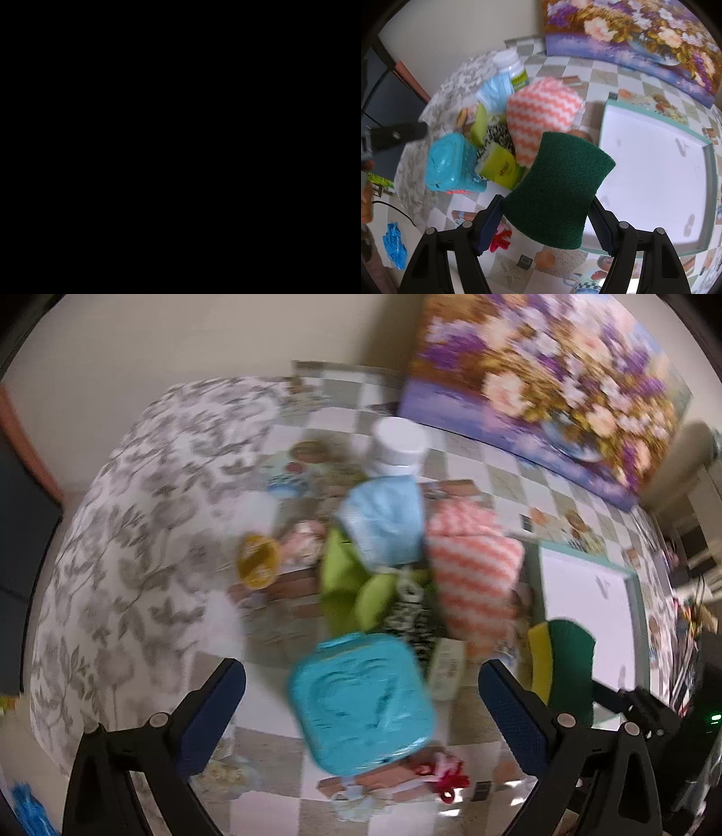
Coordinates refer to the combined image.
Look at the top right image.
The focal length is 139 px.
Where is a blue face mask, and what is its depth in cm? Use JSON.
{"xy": [494, 92], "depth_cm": 22.0}
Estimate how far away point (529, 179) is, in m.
0.113
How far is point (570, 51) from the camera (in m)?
0.296
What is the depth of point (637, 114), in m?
0.197
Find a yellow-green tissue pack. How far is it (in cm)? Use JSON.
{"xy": [503, 167], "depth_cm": 18.0}
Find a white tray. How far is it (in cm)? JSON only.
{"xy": [654, 181], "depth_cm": 16.6}
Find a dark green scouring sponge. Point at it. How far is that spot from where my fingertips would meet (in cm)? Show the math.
Where the fingertips would meet: at (544, 197), depth ≈ 12.9 cm
Dark green scouring sponge: at (560, 181), depth ≈ 10.7 cm
Forward = object depth - fingertip depth = 10.7 - 12.9 = -2.2 cm
Right of the fingertips ≈ 1.1 cm
Down from the fingertips ≈ -1.9 cm
Total distance = sqrt(forward^2 + right^2 + down^2) = sqrt((-2.2)^2 + 1.1^2 + (-1.9)^2) = 3.1 cm
